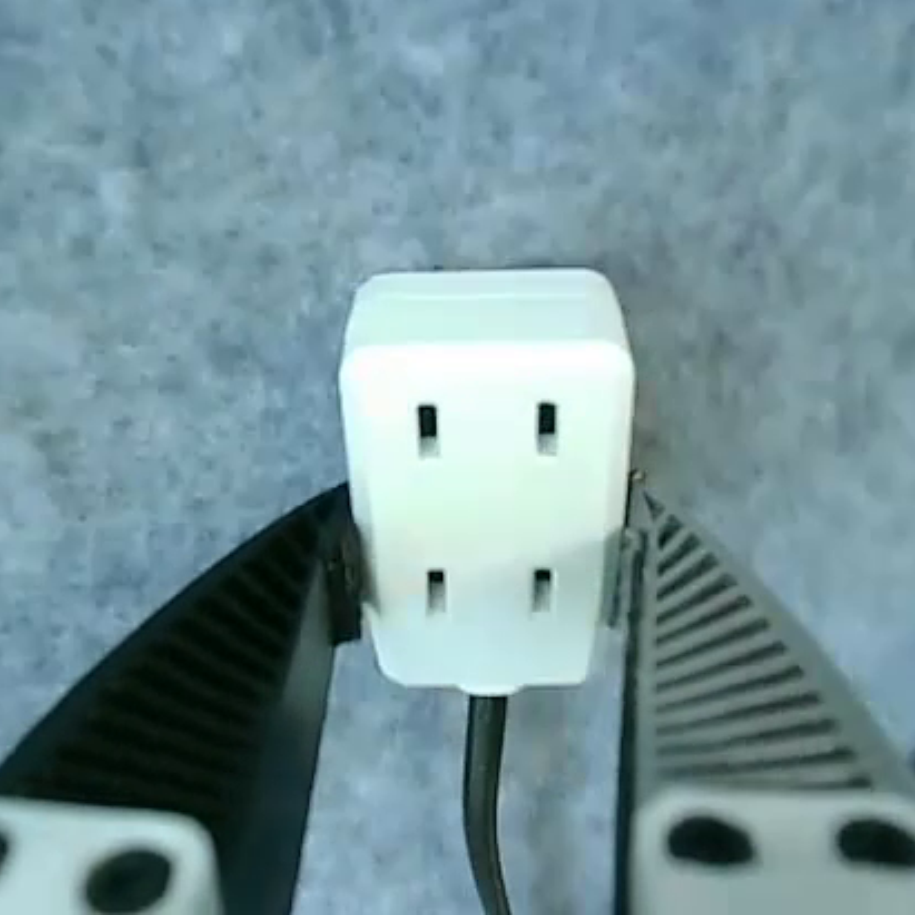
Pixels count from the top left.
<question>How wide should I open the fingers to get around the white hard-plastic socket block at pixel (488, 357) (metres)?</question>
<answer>I'd put it at 0.031 metres.</answer>
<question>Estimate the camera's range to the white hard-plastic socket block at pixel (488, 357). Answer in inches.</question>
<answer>Maybe 4.1 inches.</answer>
